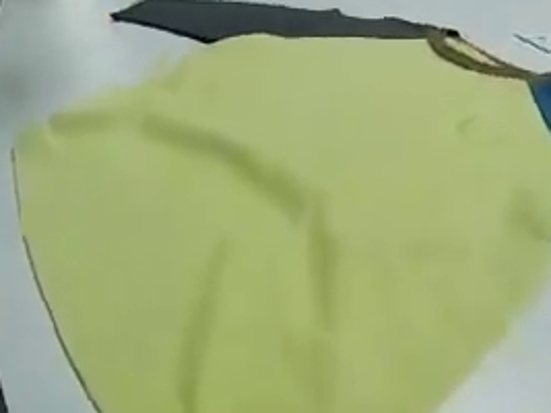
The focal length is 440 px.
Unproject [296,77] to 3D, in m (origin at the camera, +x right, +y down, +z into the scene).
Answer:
(0.013, -0.097, 0.320)

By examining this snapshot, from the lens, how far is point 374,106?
0.298 meters

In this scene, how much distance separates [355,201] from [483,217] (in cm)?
6.9

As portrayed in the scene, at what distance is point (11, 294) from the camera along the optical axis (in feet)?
0.719

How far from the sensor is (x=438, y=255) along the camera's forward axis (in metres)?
0.192

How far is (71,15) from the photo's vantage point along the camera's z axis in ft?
2.124

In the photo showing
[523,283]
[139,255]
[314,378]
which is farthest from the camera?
[139,255]

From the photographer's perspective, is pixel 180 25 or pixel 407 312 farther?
pixel 180 25

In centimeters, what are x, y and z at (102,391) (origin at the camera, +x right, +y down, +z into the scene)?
(-8.0, 7.7, 16.9)

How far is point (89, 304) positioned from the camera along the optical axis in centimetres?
20.3

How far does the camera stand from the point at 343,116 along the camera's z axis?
28.3 centimetres

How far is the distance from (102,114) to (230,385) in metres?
0.257

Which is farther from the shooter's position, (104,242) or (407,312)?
(104,242)

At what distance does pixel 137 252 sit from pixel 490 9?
0.536 meters

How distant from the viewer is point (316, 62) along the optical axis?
341mm

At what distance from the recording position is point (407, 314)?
172 millimetres

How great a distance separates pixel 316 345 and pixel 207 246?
7.9 centimetres

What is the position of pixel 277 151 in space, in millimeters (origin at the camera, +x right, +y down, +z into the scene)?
(1, -32, 260)

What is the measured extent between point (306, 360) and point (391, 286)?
5.0cm

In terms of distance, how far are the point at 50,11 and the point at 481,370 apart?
893mm

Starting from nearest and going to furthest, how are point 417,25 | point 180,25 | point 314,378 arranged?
point 314,378, point 417,25, point 180,25

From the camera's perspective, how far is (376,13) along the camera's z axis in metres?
0.475

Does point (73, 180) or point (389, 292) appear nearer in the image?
point (389, 292)
